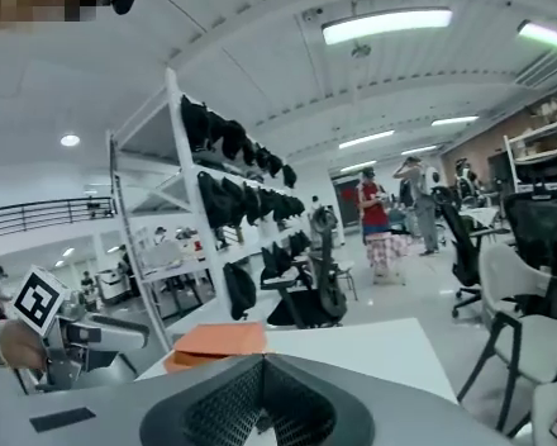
* **depth to the surface at (162,248):** 2.15 meters
* **3D distance between the surface at (162,248) and the surface at (293,151):** 3.84 meters
* **the surface at (293,151) vs the surface at (217,90) nearer:** The surface at (217,90)
* **more remote of the surface at (260,105) and the surface at (142,226):** The surface at (142,226)
* **spatial distance the surface at (217,90) to the surface at (420,269):** 3.62 meters
* **distance between the surface at (142,226) and the surface at (174,316):** 3.36 meters
* **the surface at (420,269) camera range:** 2.41 meters
